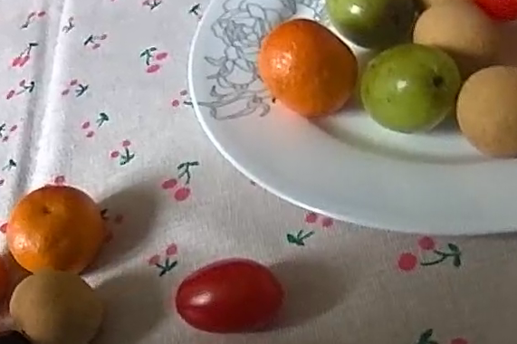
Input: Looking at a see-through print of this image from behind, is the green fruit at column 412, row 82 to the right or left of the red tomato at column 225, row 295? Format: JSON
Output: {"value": "left"}
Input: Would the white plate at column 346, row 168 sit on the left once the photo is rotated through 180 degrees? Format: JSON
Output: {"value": "yes"}
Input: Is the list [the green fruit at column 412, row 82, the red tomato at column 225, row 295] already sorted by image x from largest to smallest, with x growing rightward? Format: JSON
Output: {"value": "yes"}
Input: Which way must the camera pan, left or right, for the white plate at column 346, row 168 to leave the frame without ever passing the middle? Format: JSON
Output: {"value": "left"}
